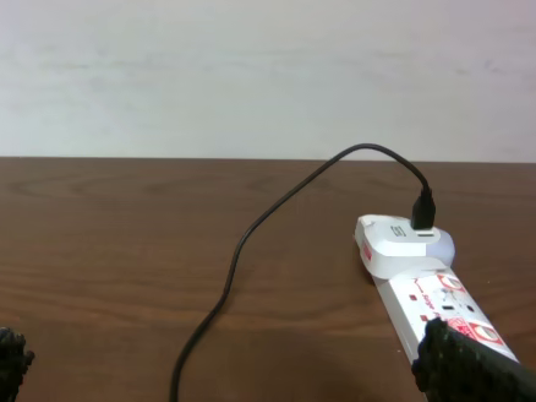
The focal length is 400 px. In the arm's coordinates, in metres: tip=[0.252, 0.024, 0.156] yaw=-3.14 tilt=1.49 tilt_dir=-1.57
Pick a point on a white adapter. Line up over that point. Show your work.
White adapter: pixel (394, 239)
Spot straight below the gripper: below the picture
Gap right in the picture ≈ 0.145 m
Gap up in the picture ≈ 0.213 m
Picture right, in the arm's axes = (cos(yaw), sin(yaw)) = (cos(-3.14), sin(-3.14)) = (-1.000, -0.002)
Picture up, in the arm's axes = (-sin(yaw), cos(yaw)) = (0.002, -1.000)
Move = gap right × picture right + gap up × picture up = 0.145 × (-1.000, -0.002) + 0.213 × (0.002, -1.000) = (-0.145, -0.213) m
Target = tip + move = (0.252, 0.024) + (-0.145, -0.213) = (0.107, -0.189) m
Length of the move = √((-0.145)² + (-0.213)²) = 0.258 m
Lined up to begin with (within 0.02 m)? 0.258 ≥ 0.02, so no
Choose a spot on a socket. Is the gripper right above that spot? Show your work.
Socket: pixel (436, 294)
Spot straight below the gripper: below the picture
Gap right in the picture ≈ 0.168 m
Gap up in the picture ≈ 0.177 m
Picture right, in the arm's axes = (cos(yaw), sin(yaw)) = (cos(-3.14), sin(-3.14)) = (-1.000, -0.002)
Picture up, in the arm's axes = (-sin(yaw), cos(yaw)) = (0.002, -1.000)
Move = gap right × picture right + gap up × picture up = 0.168 × (-1.000, -0.002) + 0.177 × (0.002, -1.000) = (-0.168, -0.177) m
Target = tip + move = (0.252, 0.024) + (-0.168, -0.177) = (0.084, -0.153) m
Length of the move = √((-0.168)² + (-0.177)²) = 0.244 m
Lined up (within 0.02 m)? 0.244 ≥ 0.02, so no
